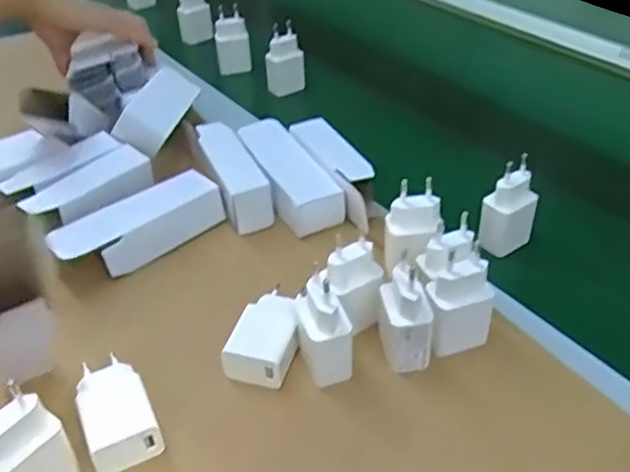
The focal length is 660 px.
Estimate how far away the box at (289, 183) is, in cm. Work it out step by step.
Edges: (244, 126), (332, 227)
Physical span ≈ 11.6 cm
Span in the image = √((332 - 244)² + (227 - 126)²) = 134 px
Distance from the camera = focal length × physical span / span in the image = 660 × 11.6 / 134 = 57.1 cm
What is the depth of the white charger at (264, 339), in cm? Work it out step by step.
Edges: (277, 290), (236, 380)
Physical span ≈ 6.6 cm
Span in the image = √((277 - 236)² + (380 - 290)²) = 99 px
Distance from the camera = focal length × physical span / span in the image = 660 × 6.6 / 99 = 44.0 cm
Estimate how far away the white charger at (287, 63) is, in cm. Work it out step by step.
Edges: (275, 23), (281, 97)
Physical span ≈ 8.7 cm
Span in the image = √((281 - 275)² + (97 - 23)²) = 74 px
Distance from the camera = focal length × physical span / span in the image = 660 × 8.7 / 74 = 77.6 cm
